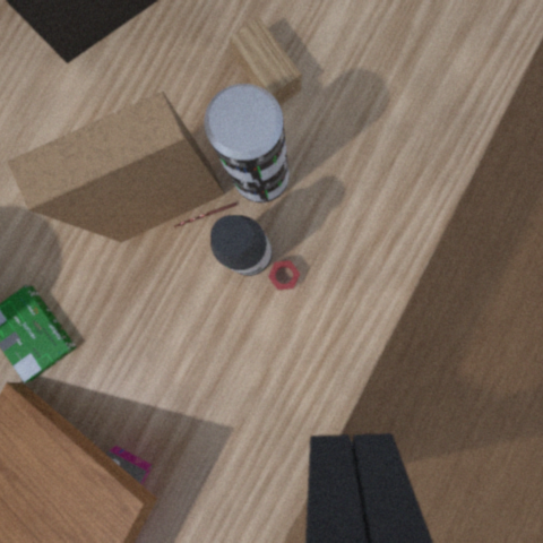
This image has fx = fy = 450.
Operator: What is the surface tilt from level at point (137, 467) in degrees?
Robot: approx. 90 deg
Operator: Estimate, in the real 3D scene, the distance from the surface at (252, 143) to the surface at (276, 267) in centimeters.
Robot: approx. 14.1 cm
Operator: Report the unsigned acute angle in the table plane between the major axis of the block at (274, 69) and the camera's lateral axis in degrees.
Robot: approx. 55 deg
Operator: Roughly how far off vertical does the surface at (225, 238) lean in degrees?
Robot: approx. 90 deg
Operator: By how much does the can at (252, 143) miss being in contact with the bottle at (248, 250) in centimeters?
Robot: approx. 2.6 cm
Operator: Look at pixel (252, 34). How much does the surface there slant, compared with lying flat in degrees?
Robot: approx. 0 deg
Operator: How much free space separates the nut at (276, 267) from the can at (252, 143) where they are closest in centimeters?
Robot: approx. 5.8 cm
